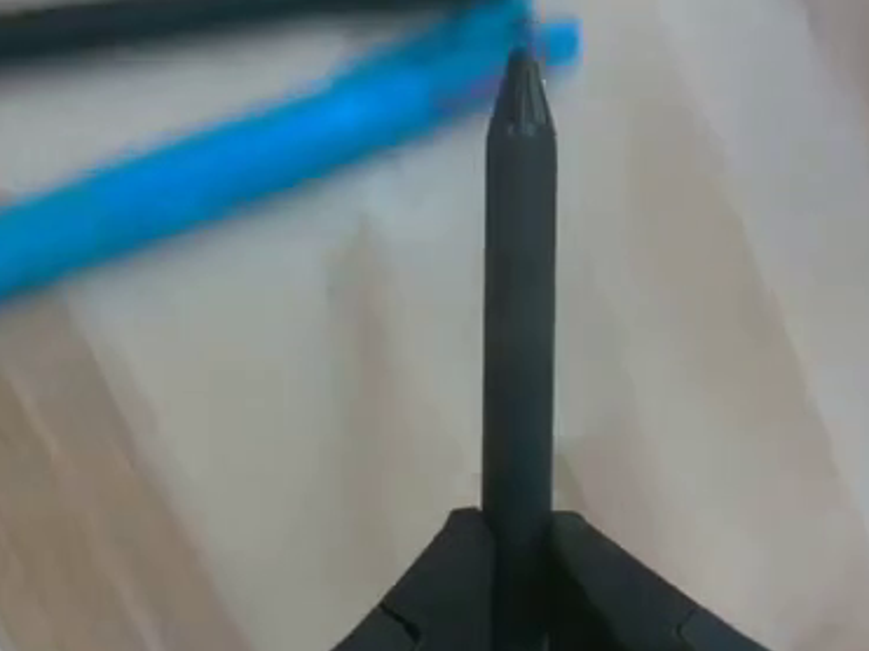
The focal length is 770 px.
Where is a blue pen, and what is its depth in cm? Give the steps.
Pixel: (190, 176)
Edge pixels: (161, 143), (196, 227)
Span in the image = sqrt((196 - 161)**2 + (227 - 143)**2) = 91 px
Physical span ~ 1.6 cm
Distance = focal length * physical span / span in the image = 770 * 1.6 / 91 = 13.5 cm
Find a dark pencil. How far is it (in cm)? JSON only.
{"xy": [518, 291], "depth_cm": 9.6}
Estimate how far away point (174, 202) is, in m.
0.13
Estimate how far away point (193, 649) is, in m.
0.14
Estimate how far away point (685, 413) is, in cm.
17.6
